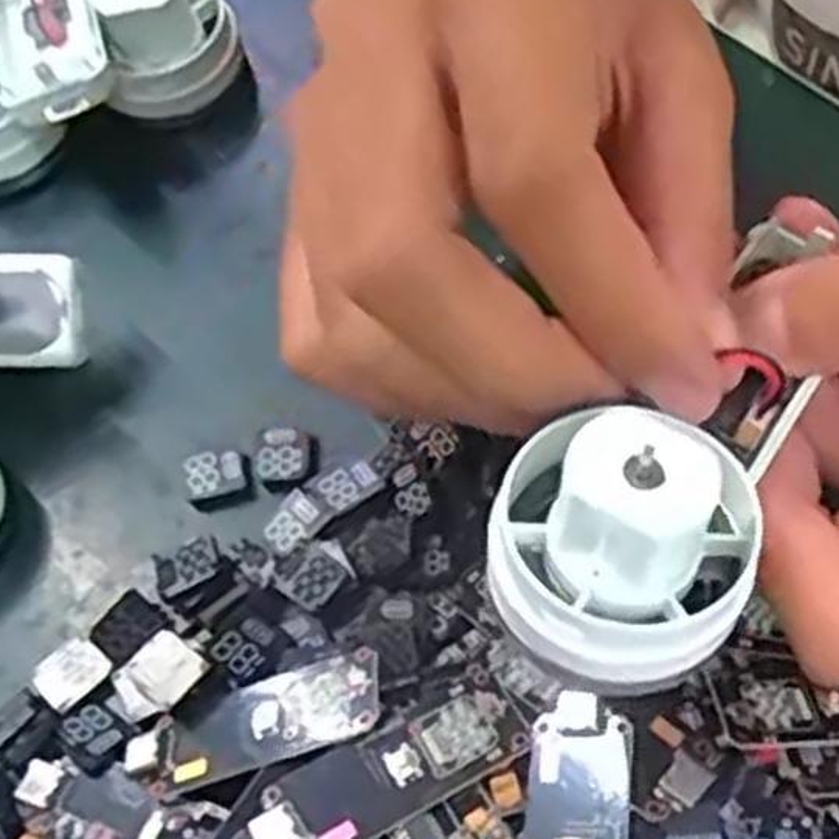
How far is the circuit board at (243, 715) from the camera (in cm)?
23.5
